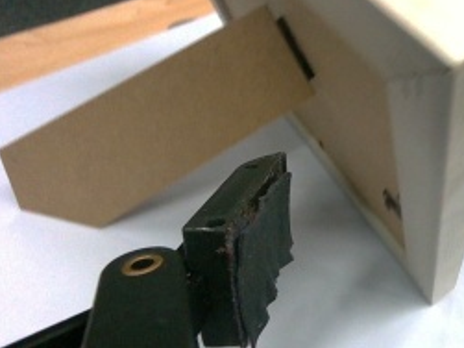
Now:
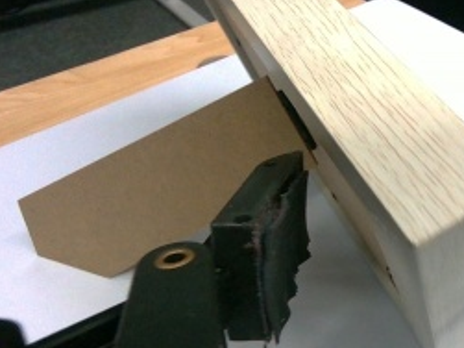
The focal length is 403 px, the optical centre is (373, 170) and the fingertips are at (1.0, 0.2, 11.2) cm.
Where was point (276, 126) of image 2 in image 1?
[275, 56]
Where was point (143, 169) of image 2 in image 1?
[136, 108]
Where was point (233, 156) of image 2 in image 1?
[231, 89]
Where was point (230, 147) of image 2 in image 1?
[228, 78]
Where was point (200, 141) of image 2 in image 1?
[198, 73]
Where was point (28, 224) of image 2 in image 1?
[10, 176]
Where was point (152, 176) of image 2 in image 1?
[145, 115]
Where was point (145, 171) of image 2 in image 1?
[137, 110]
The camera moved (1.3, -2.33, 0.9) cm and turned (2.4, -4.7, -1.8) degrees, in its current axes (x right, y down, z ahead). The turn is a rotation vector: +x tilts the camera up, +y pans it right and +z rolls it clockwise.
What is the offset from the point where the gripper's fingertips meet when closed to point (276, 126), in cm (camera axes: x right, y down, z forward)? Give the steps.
In image 1: (275, 56)
Lens distortion: small
Corrected for the turn = (275, 56) rotated by (-2.4, 4.7, 1.8) degrees = (314, 73)
Disparity in y = 73 - 126 = -53 px
Pixels from centre = 73 - 170 = -97 px
Depth = (focal length × move down - pixels from centre × move ahead) / disparity = (403 × (-2.33) - (-97) × 0.9) / (-53) = (-938.99 - (-87.3)) / (-53) = -851.69 / (-53) = 16.1 cm
Right of the camera = (x - centre x) × depth / focal length = (276 - 373) × 16.1 / 403 = -3.9 cm
Down from the camera = (y - centre y) × depth / focal length = (126 - 170) × 16.1 / 403 = -1.8 cm
Offset = (right, down, depth) - fingertips = (-3.9, -1.8, 16.1) - (1.0, 0.2, 11.2) = (-4.9, -2.0, 4.9) cm
Between the fingers? no
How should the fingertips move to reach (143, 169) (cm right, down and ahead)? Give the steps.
In image 1: (136, 108)
Lens distortion: small
Corrected for the turn = (136, 108) rotated by (-2.4, 4.7, 1.8) degrees = (181, 121)
Disparity in y = 121 - 169 = -48 px
Pixels from centre = 121 - 170 = -49 px
Depth = (focal length × move down - pixels from centre × move ahead) / disparity = (403 × (-2.33) - (-49) × 0.9) / (-48) = (-938.99 - (-44.1)) / (-48) = -894.89 / (-48) = 18.6 cm
Right of the camera = (x - centre x) × depth / focal length = (143 - 373) × 18.6 / 403 = -10.6 cm
Down from the camera = (y - centre y) × depth / focal length = (169 - 170) × 18.6 / 403 = 0.0 cm
Offset = (right, down, depth) - fingertips = (-10.6, 0.0, 18.6) - (1.0, 0.2, 11.2) = (-11.6, -0.2, 7.4) cm
Between the fingers? no
